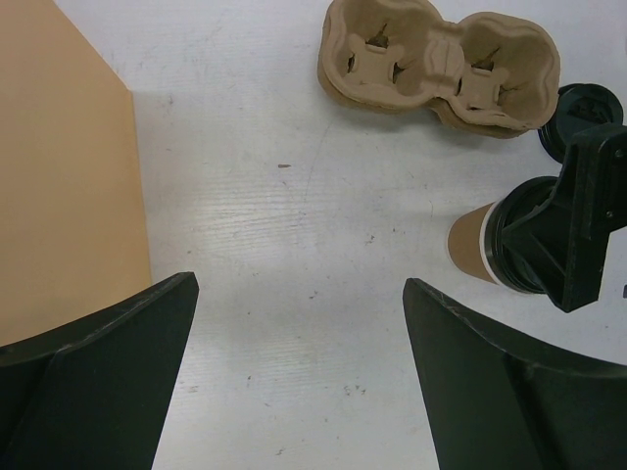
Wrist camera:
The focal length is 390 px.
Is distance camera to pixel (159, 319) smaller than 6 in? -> yes
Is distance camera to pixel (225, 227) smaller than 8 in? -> no
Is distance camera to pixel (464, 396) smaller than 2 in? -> no
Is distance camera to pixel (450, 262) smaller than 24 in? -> yes
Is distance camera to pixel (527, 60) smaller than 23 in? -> yes
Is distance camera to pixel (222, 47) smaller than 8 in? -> no
